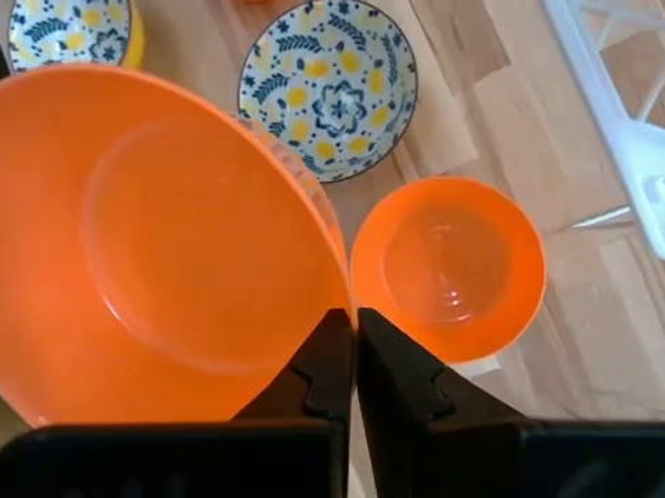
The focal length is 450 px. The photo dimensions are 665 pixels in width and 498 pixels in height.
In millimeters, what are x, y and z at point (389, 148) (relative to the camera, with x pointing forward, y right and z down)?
(281, 36, -63)

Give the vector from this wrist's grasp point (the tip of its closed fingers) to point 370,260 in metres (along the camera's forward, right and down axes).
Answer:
(0.212, 0.020, -0.010)

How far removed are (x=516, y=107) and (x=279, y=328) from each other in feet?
0.812

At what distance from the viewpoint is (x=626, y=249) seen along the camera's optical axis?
11.74 inches

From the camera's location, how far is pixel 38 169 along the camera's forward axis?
0.438 feet

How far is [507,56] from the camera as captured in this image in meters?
0.311

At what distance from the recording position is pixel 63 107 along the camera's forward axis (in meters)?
0.116

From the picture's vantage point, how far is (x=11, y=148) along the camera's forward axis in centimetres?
12.2

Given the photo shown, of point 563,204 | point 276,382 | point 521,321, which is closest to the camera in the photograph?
point 276,382

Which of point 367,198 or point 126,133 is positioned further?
point 367,198

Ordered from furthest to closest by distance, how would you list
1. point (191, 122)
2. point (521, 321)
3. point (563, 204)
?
point (563, 204), point (521, 321), point (191, 122)

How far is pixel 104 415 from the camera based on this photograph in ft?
0.472

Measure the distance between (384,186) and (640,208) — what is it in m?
0.190

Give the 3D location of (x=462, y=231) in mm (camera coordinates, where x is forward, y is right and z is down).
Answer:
(322, 92, -12)

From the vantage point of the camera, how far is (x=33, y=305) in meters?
0.148

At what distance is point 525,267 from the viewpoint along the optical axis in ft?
0.957

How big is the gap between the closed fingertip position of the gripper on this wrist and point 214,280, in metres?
0.068

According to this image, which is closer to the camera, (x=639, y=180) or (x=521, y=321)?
(x=639, y=180)

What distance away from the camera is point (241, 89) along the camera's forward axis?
0.305 m

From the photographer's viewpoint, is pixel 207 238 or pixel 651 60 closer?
pixel 207 238

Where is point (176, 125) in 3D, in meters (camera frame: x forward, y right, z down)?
(0.131, -0.046, -0.037)

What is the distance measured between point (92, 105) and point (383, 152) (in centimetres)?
19.4

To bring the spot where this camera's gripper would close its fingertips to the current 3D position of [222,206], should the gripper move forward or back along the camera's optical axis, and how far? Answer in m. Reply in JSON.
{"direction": "forward", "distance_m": 0.036}

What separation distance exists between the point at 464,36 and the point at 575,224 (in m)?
0.151

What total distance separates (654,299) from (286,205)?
279mm

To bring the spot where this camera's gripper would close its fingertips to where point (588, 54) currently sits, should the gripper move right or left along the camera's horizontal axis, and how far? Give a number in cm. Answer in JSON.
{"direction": "right", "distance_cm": 8.5}

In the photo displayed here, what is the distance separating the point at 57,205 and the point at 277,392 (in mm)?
122
